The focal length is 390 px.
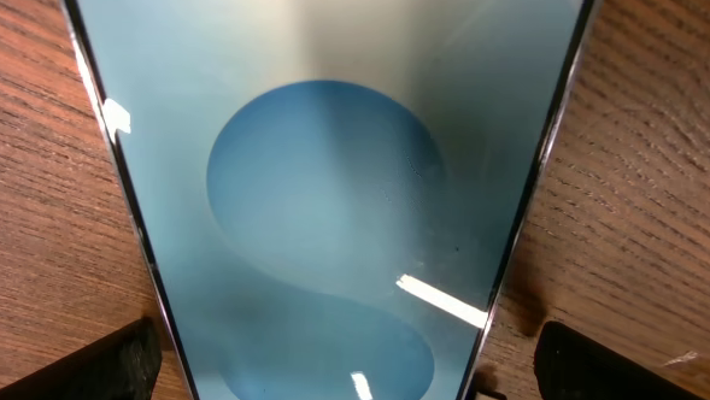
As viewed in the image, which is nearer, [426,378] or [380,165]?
[380,165]

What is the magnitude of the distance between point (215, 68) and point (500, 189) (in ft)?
0.185

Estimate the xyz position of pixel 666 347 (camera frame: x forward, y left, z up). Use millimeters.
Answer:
(103, -83, -39)

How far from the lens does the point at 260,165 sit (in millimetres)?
73

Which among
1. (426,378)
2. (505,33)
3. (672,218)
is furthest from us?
(426,378)

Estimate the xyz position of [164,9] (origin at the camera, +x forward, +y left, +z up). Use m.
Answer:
(0.059, 0.029, 0.029)

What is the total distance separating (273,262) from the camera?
0.085 m

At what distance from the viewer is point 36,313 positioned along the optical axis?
92 mm

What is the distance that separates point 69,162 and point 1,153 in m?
0.012

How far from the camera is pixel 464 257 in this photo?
0.279ft

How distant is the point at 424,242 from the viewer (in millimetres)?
83

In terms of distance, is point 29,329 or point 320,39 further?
point 29,329

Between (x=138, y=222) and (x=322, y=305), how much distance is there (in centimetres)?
4.4

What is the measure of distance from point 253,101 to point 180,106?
1.3 centimetres

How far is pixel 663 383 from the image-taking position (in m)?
0.064

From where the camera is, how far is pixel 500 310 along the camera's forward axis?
0.094 m

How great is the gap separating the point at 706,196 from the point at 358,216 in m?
0.071

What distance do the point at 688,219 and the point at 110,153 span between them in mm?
117

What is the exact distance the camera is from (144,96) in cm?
6.6

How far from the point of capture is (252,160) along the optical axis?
7.3 centimetres

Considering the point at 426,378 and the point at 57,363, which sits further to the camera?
the point at 426,378

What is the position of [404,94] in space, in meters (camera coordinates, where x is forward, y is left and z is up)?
(0.066, -0.008, 0.018)

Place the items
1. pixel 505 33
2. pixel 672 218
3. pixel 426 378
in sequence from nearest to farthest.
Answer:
1. pixel 505 33
2. pixel 672 218
3. pixel 426 378
